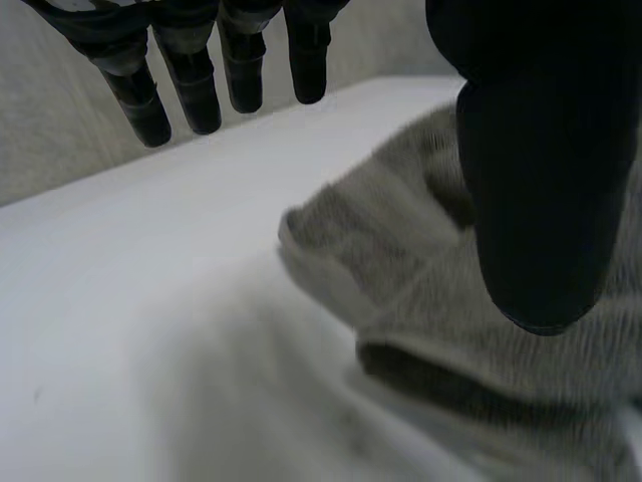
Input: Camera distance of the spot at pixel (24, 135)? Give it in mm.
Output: Depth: 596 millimeters.
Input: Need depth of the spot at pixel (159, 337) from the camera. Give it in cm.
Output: Its depth is about 26.4 centimeters.
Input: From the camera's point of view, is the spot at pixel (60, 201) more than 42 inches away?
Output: No.
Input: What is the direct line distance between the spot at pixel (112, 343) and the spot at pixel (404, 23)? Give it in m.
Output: approx 1.002 meters
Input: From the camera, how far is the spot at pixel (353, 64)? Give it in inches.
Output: Approximately 36.3 inches.
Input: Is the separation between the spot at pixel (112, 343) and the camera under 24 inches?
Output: Yes.
